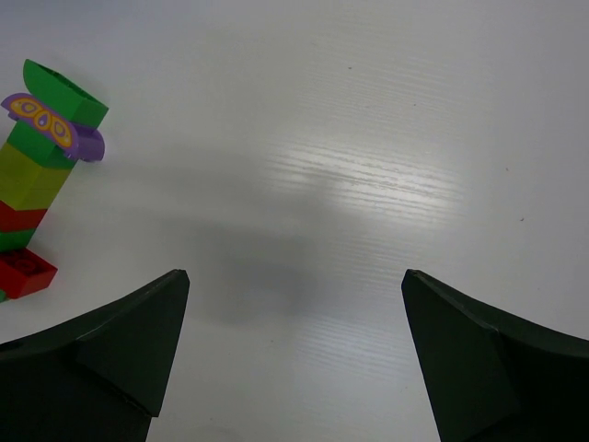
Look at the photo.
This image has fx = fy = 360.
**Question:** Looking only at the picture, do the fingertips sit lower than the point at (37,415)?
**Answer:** No.

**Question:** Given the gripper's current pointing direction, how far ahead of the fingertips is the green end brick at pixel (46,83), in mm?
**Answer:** 156 mm.

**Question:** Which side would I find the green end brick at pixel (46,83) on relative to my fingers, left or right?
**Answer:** Left.

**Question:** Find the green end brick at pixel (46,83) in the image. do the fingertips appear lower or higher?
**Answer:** Lower.

